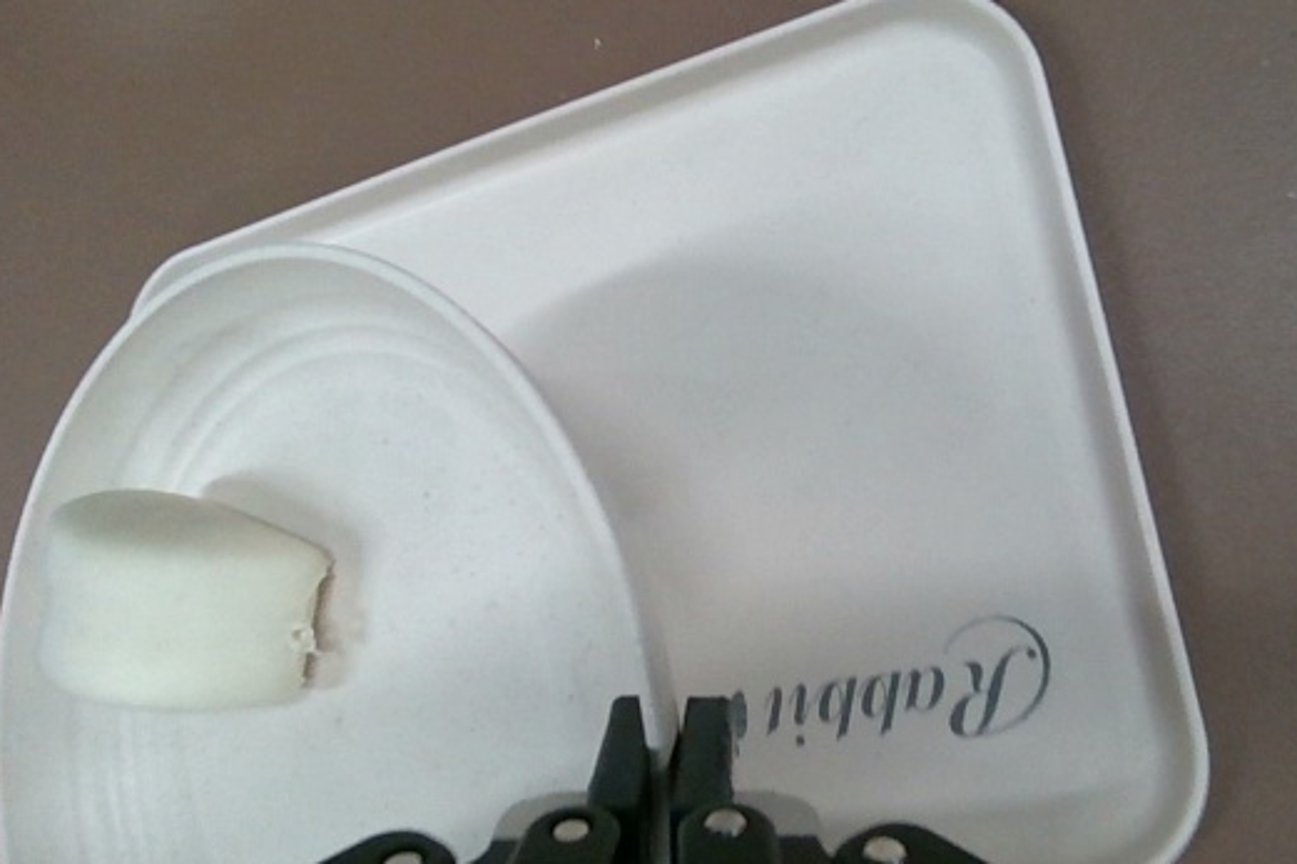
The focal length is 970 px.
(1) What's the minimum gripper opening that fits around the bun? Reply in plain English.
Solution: Just about 5.1 cm.
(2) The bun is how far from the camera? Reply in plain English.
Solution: Looks like 17.6 cm.
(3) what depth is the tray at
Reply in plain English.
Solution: 24.1 cm or so.
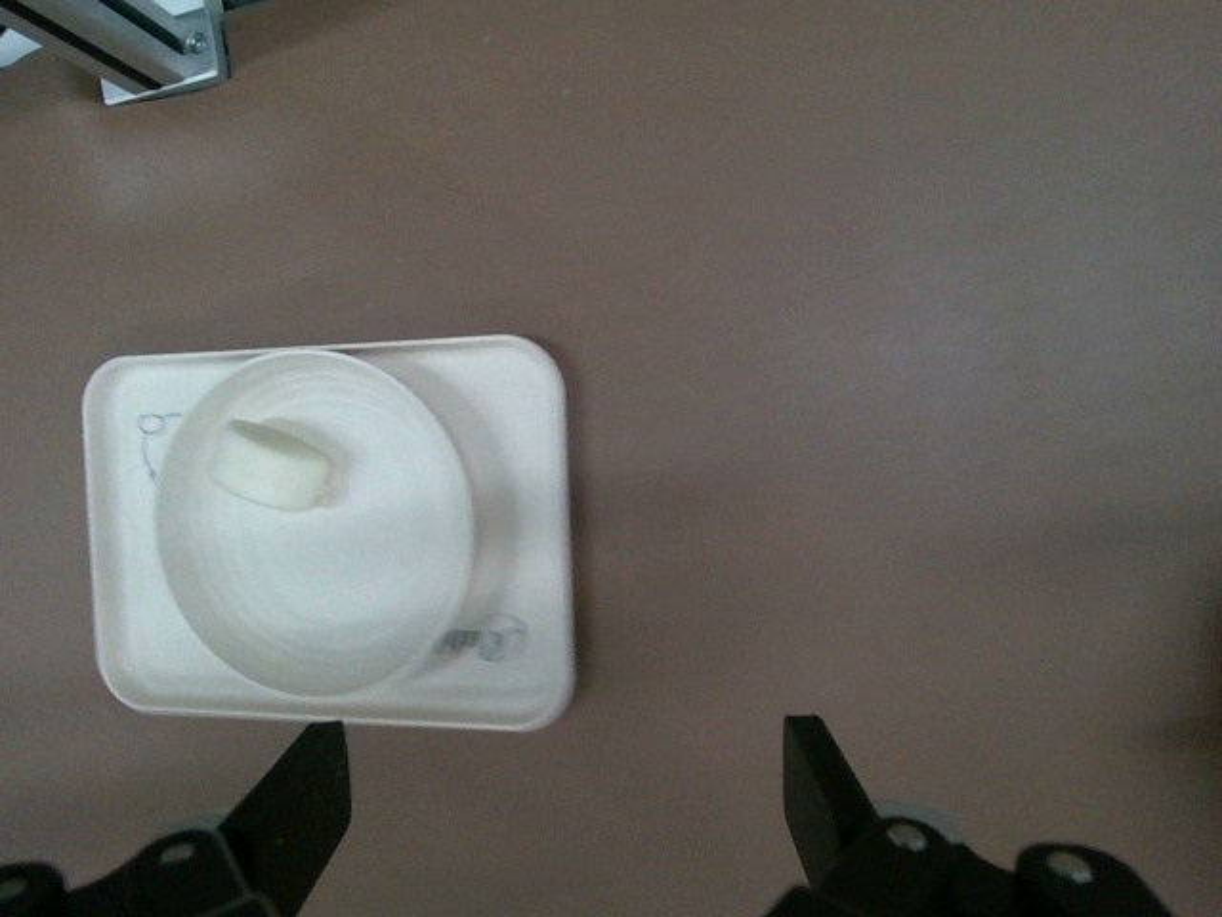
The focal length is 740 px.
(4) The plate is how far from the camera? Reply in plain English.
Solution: Looks like 43.2 cm.
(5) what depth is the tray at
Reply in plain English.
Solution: 41.6 cm or so.
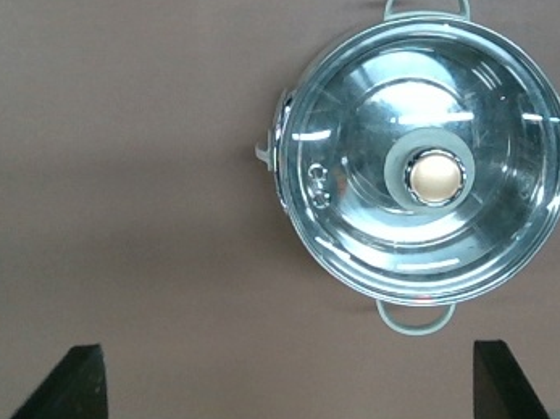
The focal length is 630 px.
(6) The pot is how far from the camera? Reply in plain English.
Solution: Looks like 45.9 cm.
